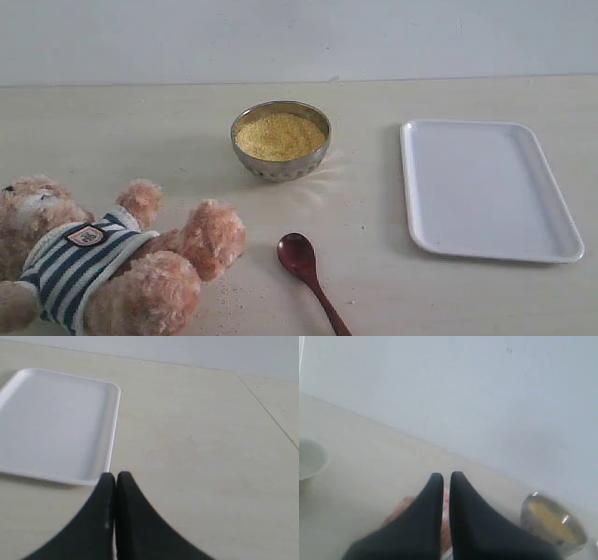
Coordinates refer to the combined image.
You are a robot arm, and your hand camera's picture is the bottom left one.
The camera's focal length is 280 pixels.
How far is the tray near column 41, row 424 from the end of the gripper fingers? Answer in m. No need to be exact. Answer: Approximately 0.32 meters.
